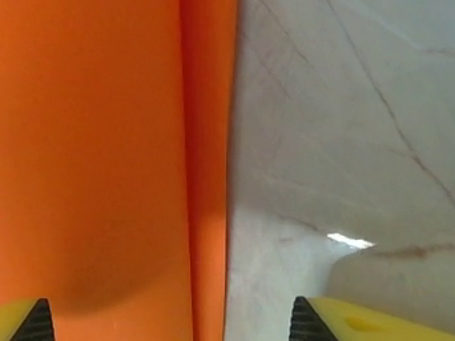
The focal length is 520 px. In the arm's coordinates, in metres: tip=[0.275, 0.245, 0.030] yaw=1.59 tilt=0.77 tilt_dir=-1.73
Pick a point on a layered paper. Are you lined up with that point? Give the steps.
Layered paper: at (63, 99)
Spot straight below the gripper: (241, 273)
Error right in the picture ≈ -0.016 m
Error up in the picture ≈ 0.041 m
Picture right, in the arm's axes = (cos(yaw), sin(yaw)) = (cos(1.59), sin(1.59)) = (-0.019, 1.000)
Picture up, in the arm's axes = (-sin(yaw), cos(yaw)) = (-1.000, -0.019)
Move = error right × picture right + error up × picture up = -0.016 × (-0.019, 1.000) + 0.041 × (-1.000, -0.019) = (-0.041, -0.017) m
Target = tip + move = (0.275, 0.245) + (-0.041, -0.017) = (0.234, 0.228) m
Length of the move = √((-0.041)² + (-0.017)²) = 0.044 m
Lined up (within 0.02 m)? 0.044 ≥ 0.02, so no
